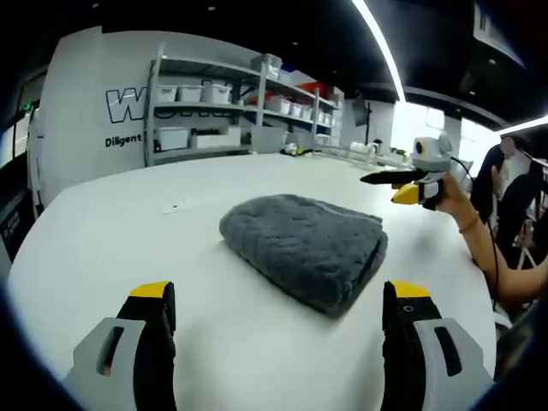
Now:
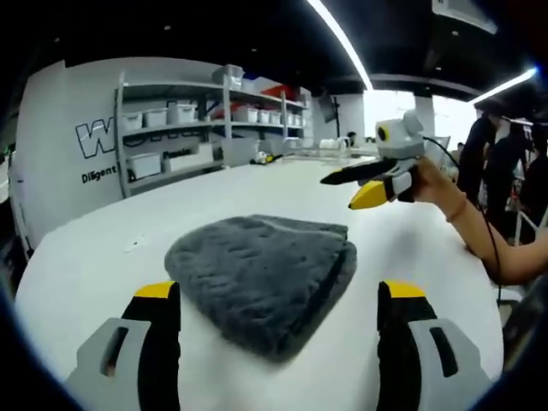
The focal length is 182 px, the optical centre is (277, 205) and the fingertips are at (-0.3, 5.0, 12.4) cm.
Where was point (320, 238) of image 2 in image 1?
[366, 222]
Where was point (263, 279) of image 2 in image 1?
[327, 245]
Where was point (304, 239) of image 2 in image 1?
[352, 220]
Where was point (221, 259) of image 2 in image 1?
[287, 225]
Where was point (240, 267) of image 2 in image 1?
[306, 233]
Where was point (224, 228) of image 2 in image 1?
[283, 201]
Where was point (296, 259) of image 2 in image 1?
[350, 233]
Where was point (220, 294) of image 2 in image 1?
[291, 253]
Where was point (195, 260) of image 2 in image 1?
[261, 223]
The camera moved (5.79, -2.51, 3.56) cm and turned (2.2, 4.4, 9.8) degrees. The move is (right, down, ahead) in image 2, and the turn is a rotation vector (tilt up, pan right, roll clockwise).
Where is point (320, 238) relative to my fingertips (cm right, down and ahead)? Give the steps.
In image 1: (366, 222)
Lens distortion: too large to triangulate
Estimated depth ≈ 20.4 cm
Right of the camera ≈ 5.0 cm
Down from the camera ≈ 3.9 cm
Offset = (right, down, depth) − fingertips = (5.0, 3.9, 20.4) − (-0.3, 5.0, 12.4) = (5.3, -1.1, 8.0) cm
Between the fingers? no
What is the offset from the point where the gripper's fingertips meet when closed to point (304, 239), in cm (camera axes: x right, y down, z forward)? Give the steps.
In image 1: (352, 220)
Lens distortion: too large to triangulate
Estimated depth ≈ 21.0 cm
Right of the camera = (x − centre x) × depth ÷ focal length = (304 − 277) × 21.0 ÷ 182 = 3.1 cm
Down from the camera = (y − centre y) × depth ÷ focal length = (239 − 205) × 21.0 ÷ 182 = 3.9 cm
Offset = (right, down, depth) − fingertips = (3.1, 3.9, 21.0) − (-0.3, 5.0, 12.4) = (3.4, -1.1, 8.6) cm
Between the fingers? no
